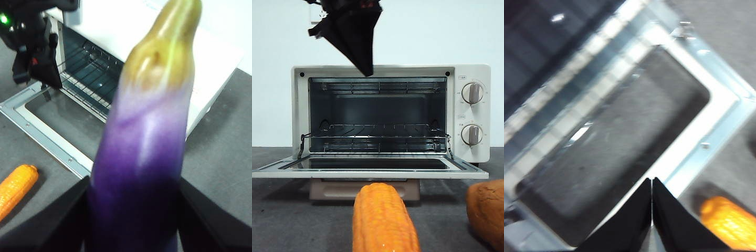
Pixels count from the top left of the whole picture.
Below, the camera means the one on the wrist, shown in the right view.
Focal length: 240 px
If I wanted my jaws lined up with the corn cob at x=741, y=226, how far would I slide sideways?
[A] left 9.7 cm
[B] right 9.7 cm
[B]

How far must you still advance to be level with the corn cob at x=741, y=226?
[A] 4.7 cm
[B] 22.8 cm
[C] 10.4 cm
[C]

